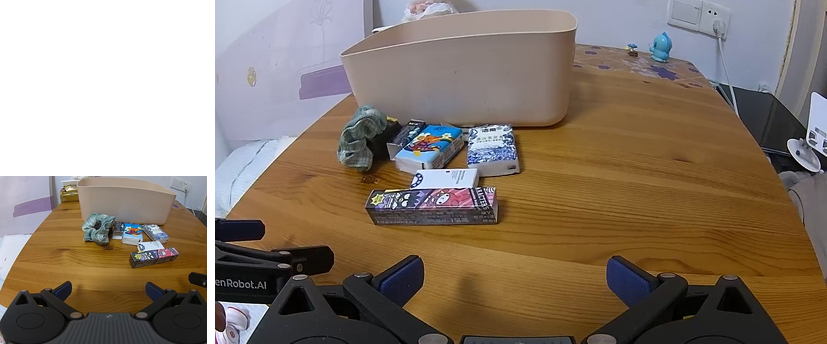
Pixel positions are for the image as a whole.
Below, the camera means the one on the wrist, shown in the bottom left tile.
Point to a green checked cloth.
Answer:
(98, 228)

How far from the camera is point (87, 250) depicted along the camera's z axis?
9.88 inches

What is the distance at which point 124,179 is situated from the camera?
36.2 centimetres

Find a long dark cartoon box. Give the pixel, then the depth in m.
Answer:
(153,257), 0.204 m

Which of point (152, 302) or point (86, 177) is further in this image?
point (86, 177)

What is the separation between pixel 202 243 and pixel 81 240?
15.79 inches

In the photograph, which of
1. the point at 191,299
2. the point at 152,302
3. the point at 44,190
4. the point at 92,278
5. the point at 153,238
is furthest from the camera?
the point at 44,190

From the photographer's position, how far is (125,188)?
8.65 inches

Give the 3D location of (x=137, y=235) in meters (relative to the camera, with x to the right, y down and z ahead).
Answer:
(0.081, -0.058, 0.252)

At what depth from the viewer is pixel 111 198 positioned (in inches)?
9.53

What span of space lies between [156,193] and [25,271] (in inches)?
14.68

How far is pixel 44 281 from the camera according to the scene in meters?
0.196

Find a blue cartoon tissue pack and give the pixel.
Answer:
(132,234)

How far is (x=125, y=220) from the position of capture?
29.9cm

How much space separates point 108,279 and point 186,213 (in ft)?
1.952

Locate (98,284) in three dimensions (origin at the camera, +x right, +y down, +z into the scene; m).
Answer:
(-0.010, 0.044, 0.195)

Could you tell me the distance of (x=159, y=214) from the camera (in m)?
0.284

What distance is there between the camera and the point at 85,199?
0.813ft

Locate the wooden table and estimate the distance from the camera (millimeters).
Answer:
(63, 260), 233 millimeters

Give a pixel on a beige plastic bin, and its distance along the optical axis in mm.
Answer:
(124, 202), 252 mm

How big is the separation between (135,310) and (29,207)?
849mm

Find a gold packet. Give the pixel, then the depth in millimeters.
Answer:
(68, 194), 450 millimeters

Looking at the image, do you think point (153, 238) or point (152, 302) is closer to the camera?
point (152, 302)
